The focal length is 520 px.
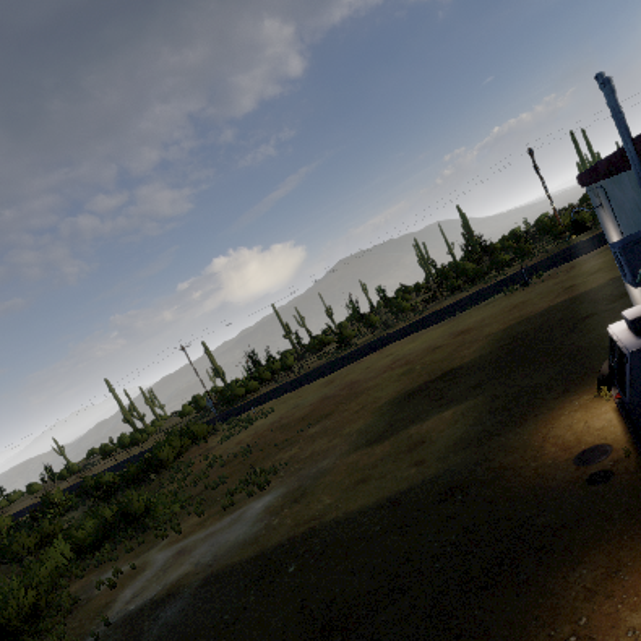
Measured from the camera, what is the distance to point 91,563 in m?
21.9

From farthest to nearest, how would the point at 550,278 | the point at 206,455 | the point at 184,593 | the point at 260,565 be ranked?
the point at 206,455
the point at 550,278
the point at 184,593
the point at 260,565

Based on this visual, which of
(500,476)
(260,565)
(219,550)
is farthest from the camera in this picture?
(219,550)

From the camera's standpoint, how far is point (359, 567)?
9132mm

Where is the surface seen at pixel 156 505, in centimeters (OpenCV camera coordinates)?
(-710, 823, 2287)

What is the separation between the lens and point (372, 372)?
1178 inches

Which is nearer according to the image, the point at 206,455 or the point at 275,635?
the point at 275,635

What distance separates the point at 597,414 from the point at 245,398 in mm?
46275

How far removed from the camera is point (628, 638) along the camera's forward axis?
14.8 feet

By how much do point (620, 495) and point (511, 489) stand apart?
7.35 feet

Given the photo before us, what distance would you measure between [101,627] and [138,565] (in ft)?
13.1

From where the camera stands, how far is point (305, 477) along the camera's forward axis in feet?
55.3

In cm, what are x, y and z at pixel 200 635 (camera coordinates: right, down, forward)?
(-240, 635, 1007)

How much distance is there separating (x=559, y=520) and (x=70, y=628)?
14.9 m

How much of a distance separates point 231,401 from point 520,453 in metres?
47.2

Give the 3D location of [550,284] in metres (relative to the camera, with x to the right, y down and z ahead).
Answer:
(12.43, -1.81, 27.12)

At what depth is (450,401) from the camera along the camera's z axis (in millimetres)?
16451

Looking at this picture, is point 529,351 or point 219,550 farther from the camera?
point 529,351

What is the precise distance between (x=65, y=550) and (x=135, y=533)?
3.03 metres

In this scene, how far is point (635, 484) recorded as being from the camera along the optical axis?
6847 mm

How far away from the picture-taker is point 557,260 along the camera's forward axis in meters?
33.9

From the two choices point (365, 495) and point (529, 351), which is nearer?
point (365, 495)

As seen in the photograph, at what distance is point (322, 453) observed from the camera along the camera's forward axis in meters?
18.9
